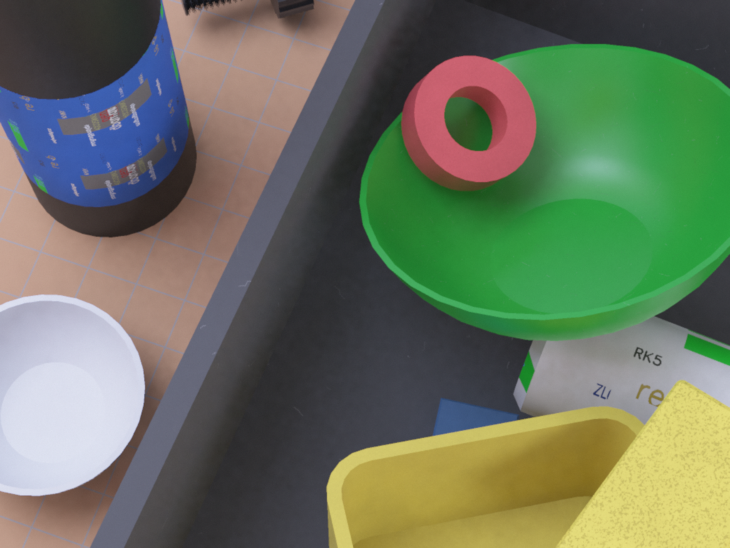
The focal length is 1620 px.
Q1. How far are the point at (x=366, y=525) and the bowl at (x=572, y=202) from each other? Spell it out.
A1. one hundred eighty-seven millimetres

Q2. In terms of distance to the camera, which is greater: the point at (x=580, y=397) or the point at (x=437, y=33)?
A2. the point at (x=437, y=33)

Q3. Which is further off, the point at (x=724, y=271) or the point at (x=345, y=501)?
A3. the point at (x=724, y=271)

Q4. Range to the bowl at (x=572, y=202)? Spell it out.
A4. seven hundred eighty-nine millimetres

Q5. What's the straight distance from the point at (x=580, y=397) over to the point at (x=206, y=487)? Spell it out.
A5. one hundred eighty-three millimetres

Q6. What's the straight distance from the point at (x=724, y=271) over to the point at (x=438, y=14)? Spell it out.
A6. two hundred six millimetres

Q7. how far away is the point at (x=366, y=525) from the camera in this shot
Spell it out.
A7. seven hundred thirty-nine millimetres

